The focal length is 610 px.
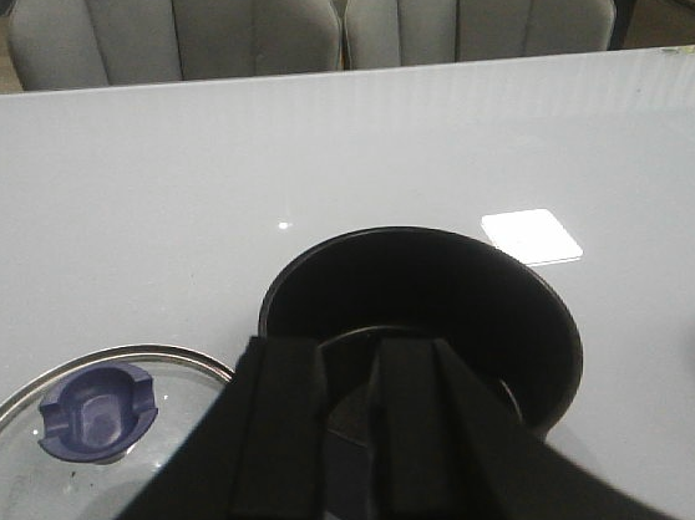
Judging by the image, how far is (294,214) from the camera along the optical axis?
56.0cm

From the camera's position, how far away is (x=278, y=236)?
53.3cm

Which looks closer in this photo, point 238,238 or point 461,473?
point 461,473

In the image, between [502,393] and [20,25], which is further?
[20,25]

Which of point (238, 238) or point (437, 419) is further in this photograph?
point (238, 238)

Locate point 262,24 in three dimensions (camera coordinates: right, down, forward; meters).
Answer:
(-0.138, -0.381, 0.984)

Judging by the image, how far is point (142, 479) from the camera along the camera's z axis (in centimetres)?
35.6

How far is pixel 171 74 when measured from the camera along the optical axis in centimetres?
102.2

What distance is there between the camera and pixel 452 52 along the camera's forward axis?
1.129 meters

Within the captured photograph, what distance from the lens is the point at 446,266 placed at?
40.6 cm

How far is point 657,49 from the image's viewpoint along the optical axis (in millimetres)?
907

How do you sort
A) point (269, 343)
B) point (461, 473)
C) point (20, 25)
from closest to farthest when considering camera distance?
point (461, 473) → point (269, 343) → point (20, 25)

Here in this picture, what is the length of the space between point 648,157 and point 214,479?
0.685 metres

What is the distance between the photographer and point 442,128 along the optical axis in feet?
2.293

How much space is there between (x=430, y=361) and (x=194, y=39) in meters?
1.013

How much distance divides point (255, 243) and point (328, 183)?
0.376ft

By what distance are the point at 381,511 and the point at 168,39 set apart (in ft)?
3.408

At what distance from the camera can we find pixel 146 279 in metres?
0.487

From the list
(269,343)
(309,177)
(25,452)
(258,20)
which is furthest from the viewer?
(258,20)

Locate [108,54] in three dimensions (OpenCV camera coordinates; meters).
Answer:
(-0.371, -0.321, 0.954)

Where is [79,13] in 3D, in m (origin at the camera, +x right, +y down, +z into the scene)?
(-0.394, -0.363, 0.899)

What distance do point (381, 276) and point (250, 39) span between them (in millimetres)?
716

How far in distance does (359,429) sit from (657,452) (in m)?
0.180
